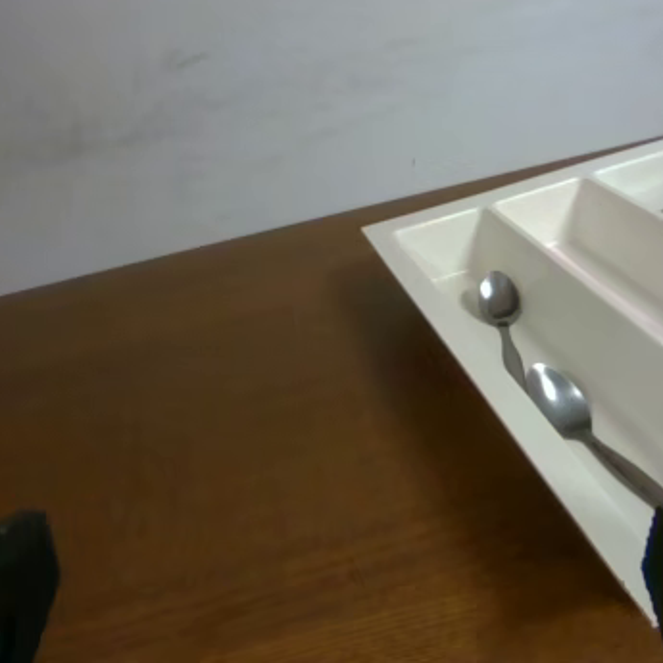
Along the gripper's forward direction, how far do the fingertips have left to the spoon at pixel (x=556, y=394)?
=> 206 millimetres
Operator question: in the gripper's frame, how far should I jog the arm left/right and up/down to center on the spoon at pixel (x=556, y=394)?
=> Right 106 millimetres / down 108 millimetres
